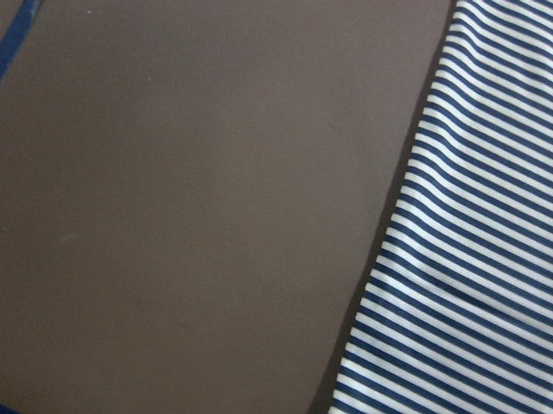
More than 8.6 cm between the camera and the spot at (387, 306)? Answer yes or no.
Answer: yes
Camera-to-spot at (412, 49) range?
Answer: 18.8 cm
What depth would a depth sensor at the camera report for the spot at (374, 336)?
Answer: 16.5 cm
Length of the straight line joining the spot at (424, 348) and the spot at (18, 235)?
Answer: 18.0 cm
Q: distance between the spot at (387, 306) and the spot at (357, 114)?
Answer: 8.6 cm
Would the spot at (357, 114) be more than 27 cm from the camera in this shot? Answer yes or no.
Answer: no
Please determine how far apart the spot at (221, 239) and the spot at (374, 336) are.
Answer: 7.6 cm
